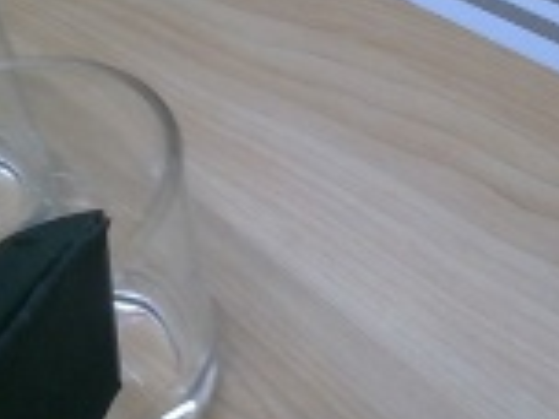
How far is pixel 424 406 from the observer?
0.703 ft

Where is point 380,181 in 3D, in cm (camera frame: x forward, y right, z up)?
(26.7, 3.4, 0.9)

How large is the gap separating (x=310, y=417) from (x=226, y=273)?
5.4cm

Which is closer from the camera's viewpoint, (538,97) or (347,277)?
(347,277)

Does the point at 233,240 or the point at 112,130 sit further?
the point at 233,240

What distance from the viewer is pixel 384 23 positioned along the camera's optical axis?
1.057ft

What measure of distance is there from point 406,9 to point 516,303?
147mm

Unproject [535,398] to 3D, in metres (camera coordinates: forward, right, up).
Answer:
(0.212, 0.070, -0.052)

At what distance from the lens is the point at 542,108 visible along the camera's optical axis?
0.283 m

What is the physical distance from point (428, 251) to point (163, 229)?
10.3 cm

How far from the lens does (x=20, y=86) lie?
20.1 cm

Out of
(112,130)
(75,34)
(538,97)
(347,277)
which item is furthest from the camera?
(75,34)

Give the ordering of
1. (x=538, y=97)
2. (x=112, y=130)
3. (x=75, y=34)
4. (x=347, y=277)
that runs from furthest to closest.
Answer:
1. (x=75, y=34)
2. (x=538, y=97)
3. (x=347, y=277)
4. (x=112, y=130)

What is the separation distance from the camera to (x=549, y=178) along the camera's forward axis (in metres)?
0.261

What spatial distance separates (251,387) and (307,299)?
0.105 ft

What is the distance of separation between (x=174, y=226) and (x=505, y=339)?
0.345 feet

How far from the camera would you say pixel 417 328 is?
230 mm

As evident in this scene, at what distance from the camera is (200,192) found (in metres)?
0.270

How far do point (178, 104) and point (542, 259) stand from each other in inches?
5.61

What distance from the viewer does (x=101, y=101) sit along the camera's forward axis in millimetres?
190

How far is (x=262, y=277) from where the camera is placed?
246 millimetres

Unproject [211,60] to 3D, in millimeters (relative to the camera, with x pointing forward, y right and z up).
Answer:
(315, -26, 58)

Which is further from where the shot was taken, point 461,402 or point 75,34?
point 75,34
